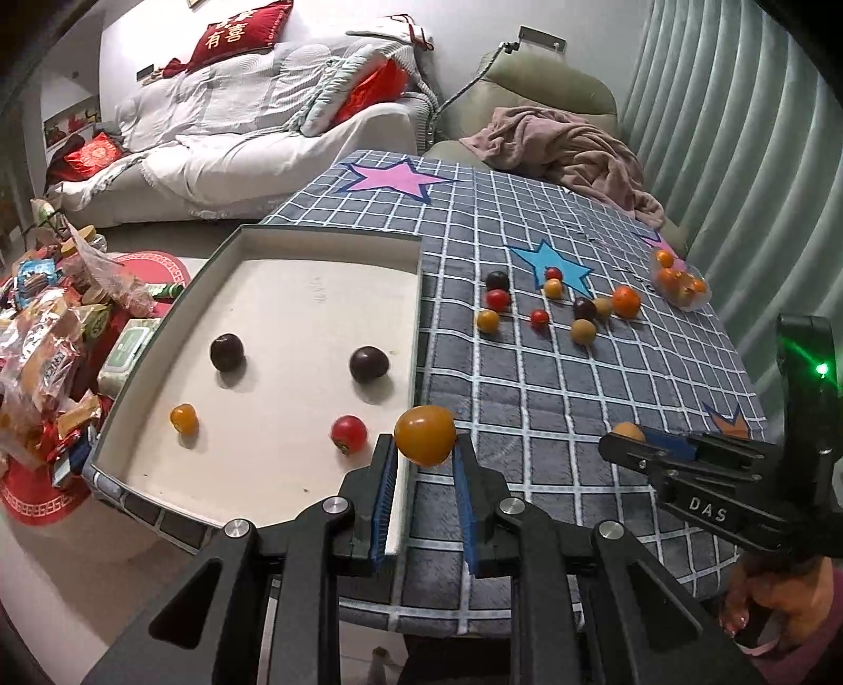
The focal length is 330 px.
In this picture, how far from the camera is the white tray? Answer in centimeters. Roughly is fine. Don't use digits.
=> thirty-two centimetres
How wide does the red tomato at pixel (x=349, y=433) measure? Answer in centimeters. Roughly is fine. Don't use digits.
=> two centimetres
Now find how far the yellow-orange cherry tomato at pixel (x=424, y=441) is from the white tray at pixel (x=316, y=232). Answer in centimeters. Roughly is fine. Don't use digits.
=> twenty-nine centimetres
Can you see whether the small orange tomato at pixel (x=183, y=418) or the yellow-orange cherry tomato at pixel (x=424, y=441) is farther from the camera?
=> the small orange tomato
